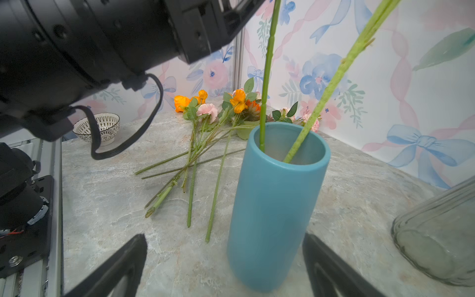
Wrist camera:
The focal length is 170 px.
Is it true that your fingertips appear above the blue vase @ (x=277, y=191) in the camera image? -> No.
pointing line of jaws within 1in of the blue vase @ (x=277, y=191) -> No.
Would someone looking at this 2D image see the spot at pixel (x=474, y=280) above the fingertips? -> No.
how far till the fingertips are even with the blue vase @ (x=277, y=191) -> About 46mm along the axis.
